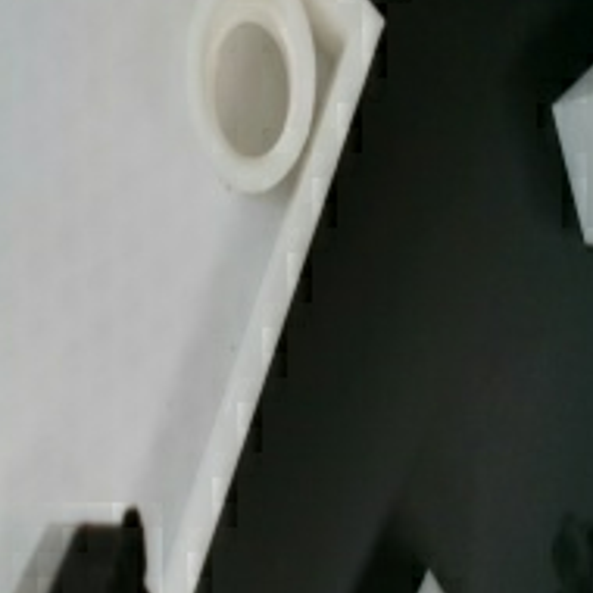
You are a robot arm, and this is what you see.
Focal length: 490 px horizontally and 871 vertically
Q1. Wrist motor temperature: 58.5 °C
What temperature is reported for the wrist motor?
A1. The reported wrist motor temperature is 58.5 °C.

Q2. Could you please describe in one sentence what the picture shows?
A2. The picture shows part of a white, flat object with a raised rim and a hollow ring at one corner, lying on a dark surface with portions of other pale objects at the edges of the view.

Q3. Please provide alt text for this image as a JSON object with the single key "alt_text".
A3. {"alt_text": "A white panel with a raised edge and a round, hollow fitting in its corner, seen against a dark surface."}

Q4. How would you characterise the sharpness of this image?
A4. Soft, with visible compression artefacts.

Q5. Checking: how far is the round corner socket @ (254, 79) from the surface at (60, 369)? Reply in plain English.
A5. About 76 millimeters apart.

